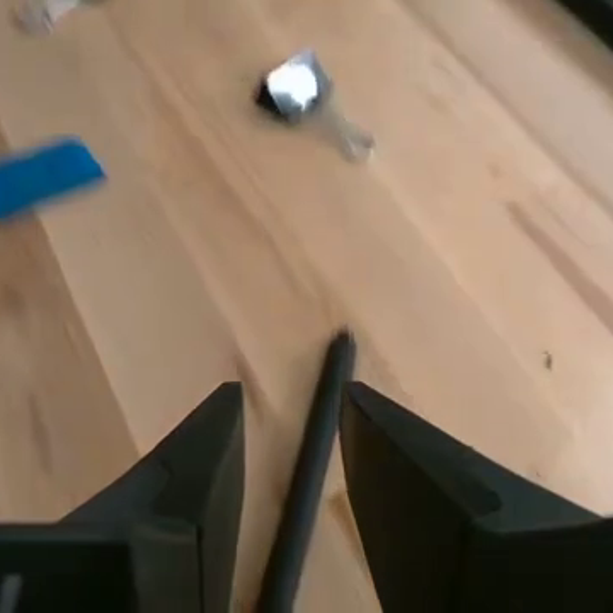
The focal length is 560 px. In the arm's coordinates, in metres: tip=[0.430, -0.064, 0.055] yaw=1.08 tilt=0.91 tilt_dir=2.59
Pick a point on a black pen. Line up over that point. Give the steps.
Black pen: pixel (309, 452)
Going straight down, the gripper lands at: (266, 483)
Error right in the image ~ 0.013 m
Error up in the image ~ 0.009 m
Image right, in the arm's axes = (cos(yaw), sin(yaw)) = (cos(1.08), sin(1.08)) = (0.471, 0.882)
Image up, in the arm's axes = (-sin(yaw), cos(yaw)) = (-0.882, 0.471)
Move = error right * image right + error up * image up = 0.013 * (0.471, 0.882) + 0.009 * (-0.882, 0.471) = (-0.002, 0.016) m
New position = tip + move = (0.430, -0.064) + (-0.002, 0.016) = (0.428, -0.048) m
Distance to move = sqrt((-0.002)**2 + 0.016**2) = 0.016 m
Lined up to begin with (within 0.02 m)? 0.016 < 0.02, so yes
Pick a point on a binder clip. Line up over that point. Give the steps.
Binder clip: pixel (292, 89)
Going straight down, the gripper lands at: (266, 483)
Error right in the image ~ 0.012 m
Error up in the image ~ 0.169 m
Image right, in the arm's axes = (cos(yaw), sin(yaw)) = (cos(1.08), sin(1.08)) = (0.471, 0.882)
Image up, in the arm's axes = (-sin(yaw), cos(yaw)) = (-0.882, 0.471)
Move = error right * image right + error up * image up = 0.012 * (0.471, 0.882) + 0.169 * (-0.882, 0.471) = (-0.143, 0.090) m
New position = tip + move = (0.430, -0.064) + (-0.143, 0.090) = (0.287, 0.026) m
Distance to move = sqrt((-0.143)**2 + 0.090**2) = 0.169 m
Lined up to begin with (within 0.02 m)? 0.169 >= 0.02, so no
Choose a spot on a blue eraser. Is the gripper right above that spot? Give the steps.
Blue eraser: pixel (33, 179)
Going straight down, the gripper lands at: (266, 483)
Error right in the image ~ -0.086 m
Error up in the image ~ 0.104 m
Image right, in the arm's axes = (cos(yaw), sin(yaw)) = (cos(1.08), sin(1.08)) = (0.471, 0.882)
Image up, in the arm's axes = (-sin(yaw), cos(yaw)) = (-0.882, 0.471)
Move = error right * image right + error up * image up = -0.086 * (0.471, 0.882) + 0.104 * (-0.882, 0.471) = (-0.132, -0.027) m
New position = tip + move = (0.430, -0.064) + (-0.132, -0.027) = (0.298, -0.091) m
Distance to move = sqrt((-0.132)**2 + (-0.027)**2) = 0.135 m
Lined up (within 0.02 m)? 0.135 >= 0.02, so no
